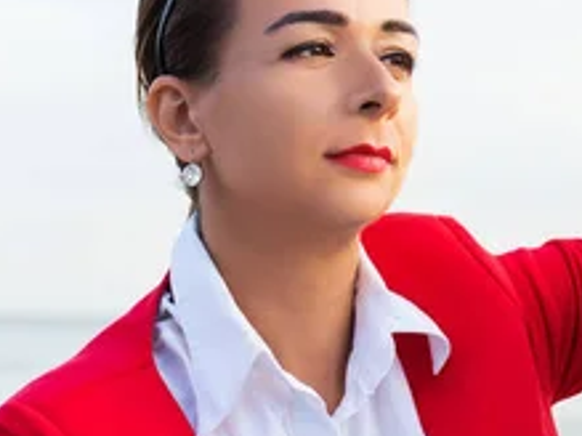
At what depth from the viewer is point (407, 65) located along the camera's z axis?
1.84 meters

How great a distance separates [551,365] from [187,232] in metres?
0.40

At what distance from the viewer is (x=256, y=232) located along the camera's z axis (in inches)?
73.4

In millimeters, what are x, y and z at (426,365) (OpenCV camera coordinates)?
(133, 145, 1847)

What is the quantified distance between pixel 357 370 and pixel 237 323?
13cm

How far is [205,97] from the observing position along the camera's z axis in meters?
1.84

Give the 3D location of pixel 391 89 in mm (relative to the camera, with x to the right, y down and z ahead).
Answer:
(94, -120, 1759)

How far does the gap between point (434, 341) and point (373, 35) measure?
0.30 meters

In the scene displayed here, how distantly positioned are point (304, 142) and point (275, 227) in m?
0.11

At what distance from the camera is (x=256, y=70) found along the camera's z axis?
179cm

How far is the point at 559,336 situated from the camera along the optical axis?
1.92 meters

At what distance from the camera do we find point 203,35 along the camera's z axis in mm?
1841

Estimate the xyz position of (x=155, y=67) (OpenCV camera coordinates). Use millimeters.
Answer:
(-139, -154, 1942)

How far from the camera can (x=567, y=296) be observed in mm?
1915

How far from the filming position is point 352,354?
1.86 meters

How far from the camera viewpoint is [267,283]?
6.18ft

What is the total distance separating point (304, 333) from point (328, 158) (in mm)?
210

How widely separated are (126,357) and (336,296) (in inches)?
8.9
